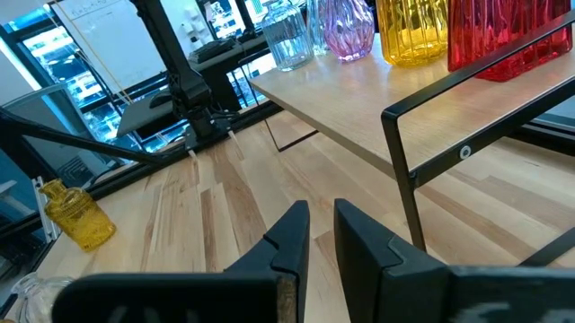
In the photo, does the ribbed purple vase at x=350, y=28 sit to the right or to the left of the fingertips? right
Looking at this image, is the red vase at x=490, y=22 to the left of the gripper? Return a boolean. False
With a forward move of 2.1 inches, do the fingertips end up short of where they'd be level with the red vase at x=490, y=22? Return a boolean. True
